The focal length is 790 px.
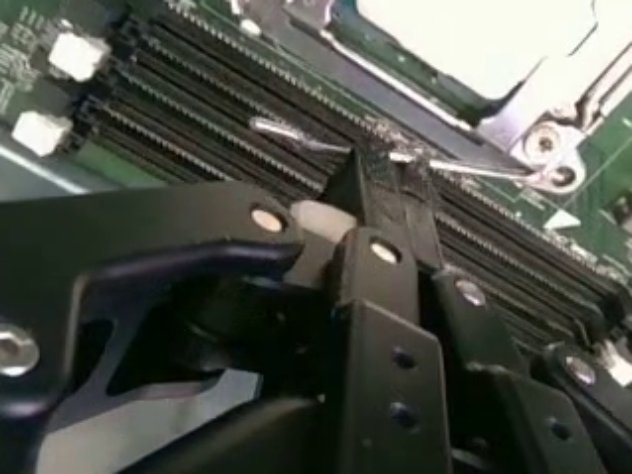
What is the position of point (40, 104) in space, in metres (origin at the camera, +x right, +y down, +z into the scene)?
(-0.056, -0.027, 0.161)

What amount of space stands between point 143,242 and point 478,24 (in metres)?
0.09

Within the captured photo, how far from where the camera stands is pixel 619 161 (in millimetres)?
180

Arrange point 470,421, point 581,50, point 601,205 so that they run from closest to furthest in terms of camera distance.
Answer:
point 470,421, point 581,50, point 601,205

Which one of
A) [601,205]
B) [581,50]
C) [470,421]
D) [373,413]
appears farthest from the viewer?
[601,205]

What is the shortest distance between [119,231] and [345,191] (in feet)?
0.20

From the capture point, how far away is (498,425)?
0.308 feet

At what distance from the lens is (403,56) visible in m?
0.17

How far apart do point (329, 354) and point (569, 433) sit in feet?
0.10

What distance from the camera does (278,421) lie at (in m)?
0.08

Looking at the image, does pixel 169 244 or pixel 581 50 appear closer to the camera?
pixel 169 244

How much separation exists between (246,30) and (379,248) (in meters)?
0.07

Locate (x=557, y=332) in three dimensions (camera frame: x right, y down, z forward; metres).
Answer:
(0.063, 0.025, 0.205)

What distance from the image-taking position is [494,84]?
0.538 feet

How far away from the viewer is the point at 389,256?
0.12 metres

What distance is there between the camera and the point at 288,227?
0.11 metres

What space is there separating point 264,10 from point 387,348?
3.74 inches

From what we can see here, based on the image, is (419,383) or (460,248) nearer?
(419,383)

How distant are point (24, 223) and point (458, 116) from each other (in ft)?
0.36

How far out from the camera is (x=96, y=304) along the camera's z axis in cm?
8.6

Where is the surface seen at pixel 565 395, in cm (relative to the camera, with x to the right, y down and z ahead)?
(3.2, 2.1, 10.2)

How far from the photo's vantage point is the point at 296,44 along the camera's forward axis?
0.17 m

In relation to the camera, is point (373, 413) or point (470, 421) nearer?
point (373, 413)
